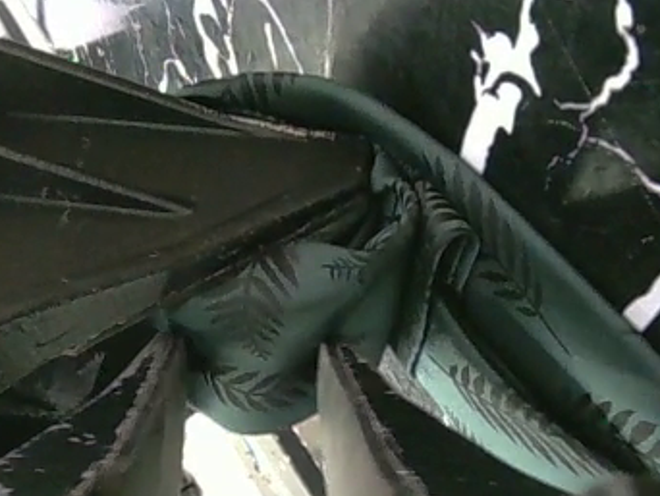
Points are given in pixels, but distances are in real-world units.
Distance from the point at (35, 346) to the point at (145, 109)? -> approximately 5.2cm
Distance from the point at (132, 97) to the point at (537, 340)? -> approximately 8.6cm
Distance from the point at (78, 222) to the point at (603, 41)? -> approximately 8.9cm
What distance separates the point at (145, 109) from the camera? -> approximately 14.5cm
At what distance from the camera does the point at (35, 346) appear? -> approximately 11.8cm
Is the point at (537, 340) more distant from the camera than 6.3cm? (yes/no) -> yes
